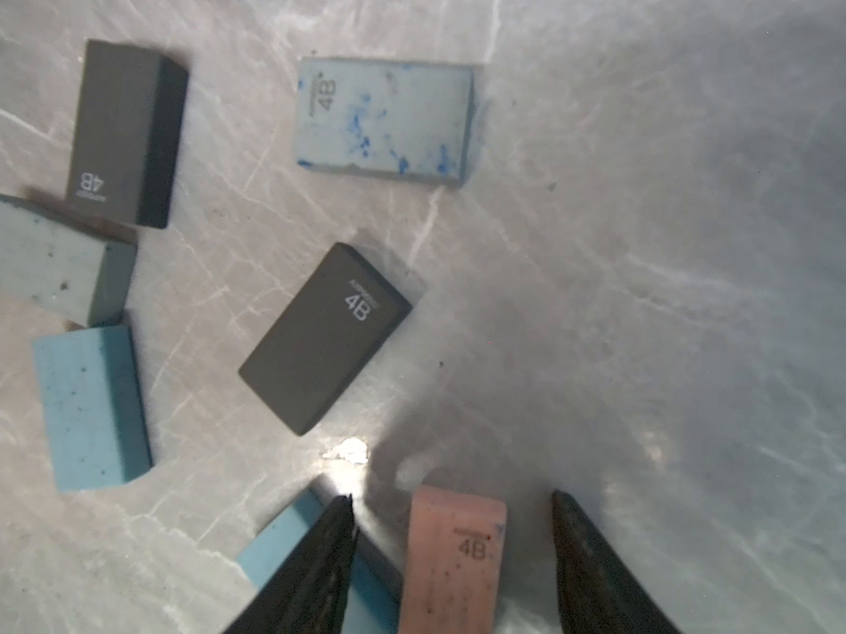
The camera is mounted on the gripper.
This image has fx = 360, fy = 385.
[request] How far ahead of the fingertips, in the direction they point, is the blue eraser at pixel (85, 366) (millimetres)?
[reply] 24
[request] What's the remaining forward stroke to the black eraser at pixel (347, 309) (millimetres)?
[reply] 21
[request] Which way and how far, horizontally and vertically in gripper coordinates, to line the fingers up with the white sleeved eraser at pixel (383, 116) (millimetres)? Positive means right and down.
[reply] -18, -89
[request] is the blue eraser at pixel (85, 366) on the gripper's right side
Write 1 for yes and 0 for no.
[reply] 0
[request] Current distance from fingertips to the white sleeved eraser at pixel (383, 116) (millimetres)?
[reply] 98
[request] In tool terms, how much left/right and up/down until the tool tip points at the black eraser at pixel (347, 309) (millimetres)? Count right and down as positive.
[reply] -28, -47
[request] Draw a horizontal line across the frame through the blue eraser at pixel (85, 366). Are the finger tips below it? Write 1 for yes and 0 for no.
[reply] 1
